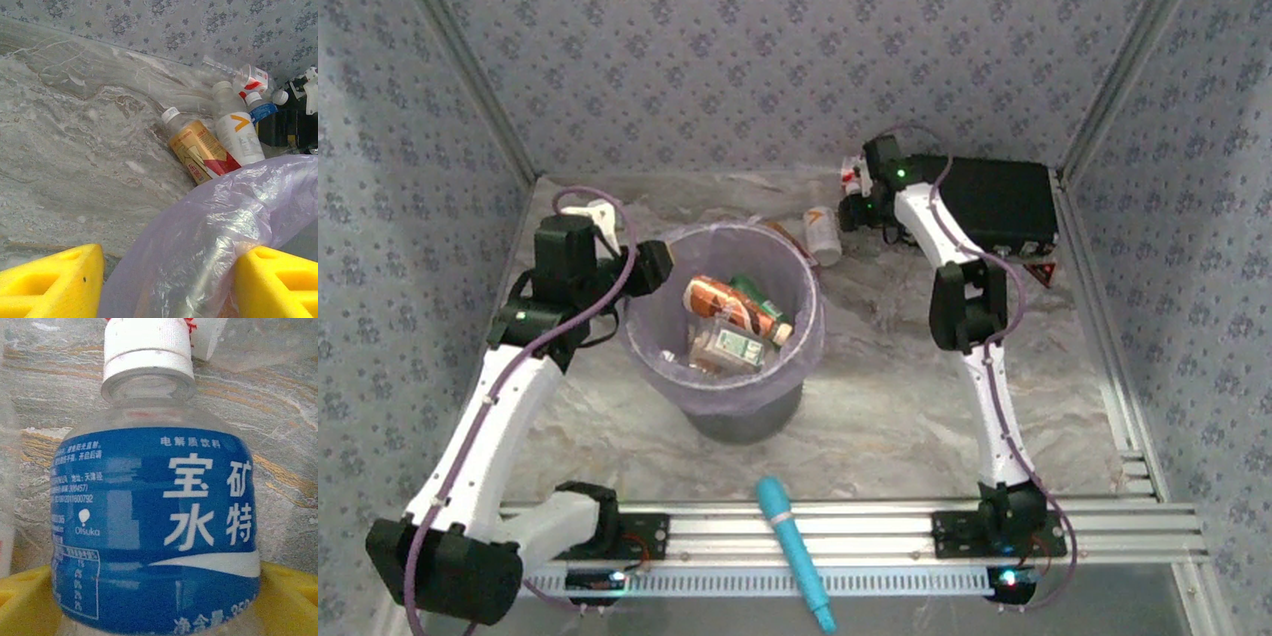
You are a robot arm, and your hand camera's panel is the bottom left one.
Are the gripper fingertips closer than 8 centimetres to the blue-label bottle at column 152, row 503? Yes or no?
Yes
